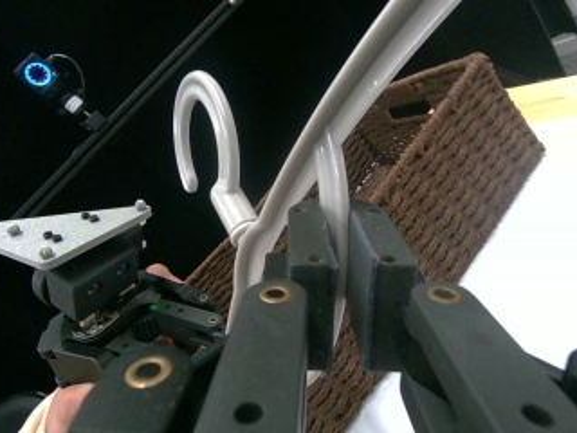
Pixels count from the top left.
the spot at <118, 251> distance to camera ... 0.230 meters
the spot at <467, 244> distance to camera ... 0.348 meters
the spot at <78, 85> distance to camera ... 1.204 meters
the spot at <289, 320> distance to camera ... 0.065 meters
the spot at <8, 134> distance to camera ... 1.170 meters
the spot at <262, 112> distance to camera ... 1.225 meters
